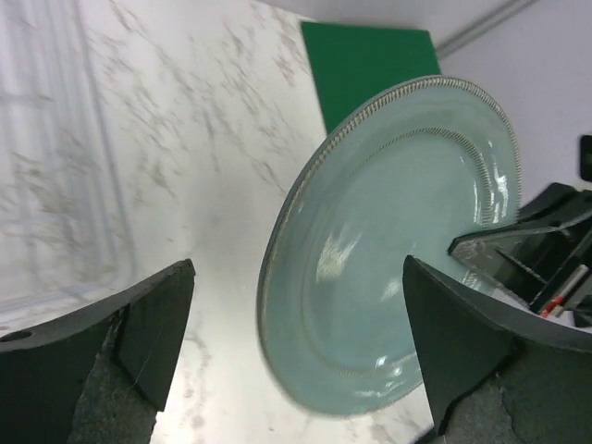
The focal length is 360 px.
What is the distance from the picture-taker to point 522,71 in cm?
68.6

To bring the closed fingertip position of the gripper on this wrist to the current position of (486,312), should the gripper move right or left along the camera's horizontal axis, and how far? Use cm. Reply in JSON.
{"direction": "right", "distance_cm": 4.7}

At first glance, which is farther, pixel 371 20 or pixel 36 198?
pixel 371 20

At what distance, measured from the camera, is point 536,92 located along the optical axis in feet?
2.203

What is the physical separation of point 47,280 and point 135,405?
0.280 meters

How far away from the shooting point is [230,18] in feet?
1.649

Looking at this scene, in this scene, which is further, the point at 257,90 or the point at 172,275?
the point at 257,90

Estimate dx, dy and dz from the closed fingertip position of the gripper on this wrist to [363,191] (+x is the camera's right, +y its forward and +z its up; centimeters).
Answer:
(4.0, 7.3, 3.8)

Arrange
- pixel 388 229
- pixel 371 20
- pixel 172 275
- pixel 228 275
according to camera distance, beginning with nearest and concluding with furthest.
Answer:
pixel 172 275, pixel 388 229, pixel 228 275, pixel 371 20

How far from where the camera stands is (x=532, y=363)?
65 millimetres

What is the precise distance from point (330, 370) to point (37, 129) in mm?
336

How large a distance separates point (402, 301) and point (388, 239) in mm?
50

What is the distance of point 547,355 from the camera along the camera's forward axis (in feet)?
0.201

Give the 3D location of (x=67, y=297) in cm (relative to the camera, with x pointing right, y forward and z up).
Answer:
(-20.9, 32.0, -6.6)

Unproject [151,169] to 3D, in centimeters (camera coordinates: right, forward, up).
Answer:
(-16.2, 39.1, 5.8)

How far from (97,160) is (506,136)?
1.193 feet

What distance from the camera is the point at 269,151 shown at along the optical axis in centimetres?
49.4

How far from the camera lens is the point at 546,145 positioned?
0.671 m

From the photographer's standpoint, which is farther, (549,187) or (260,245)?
(260,245)

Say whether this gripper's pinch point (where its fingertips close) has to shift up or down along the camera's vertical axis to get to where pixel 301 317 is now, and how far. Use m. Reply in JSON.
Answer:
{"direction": "down", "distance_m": 0.036}

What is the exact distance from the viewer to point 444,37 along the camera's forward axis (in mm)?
755

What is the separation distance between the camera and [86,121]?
361 millimetres

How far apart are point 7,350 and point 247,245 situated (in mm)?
384

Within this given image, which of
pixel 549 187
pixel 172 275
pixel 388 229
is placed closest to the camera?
pixel 172 275

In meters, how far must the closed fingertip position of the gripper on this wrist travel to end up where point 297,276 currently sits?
0.053

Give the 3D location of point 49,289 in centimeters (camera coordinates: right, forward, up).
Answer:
(-22.0, 31.3, -5.8)

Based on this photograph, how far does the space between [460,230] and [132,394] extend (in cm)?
24.7
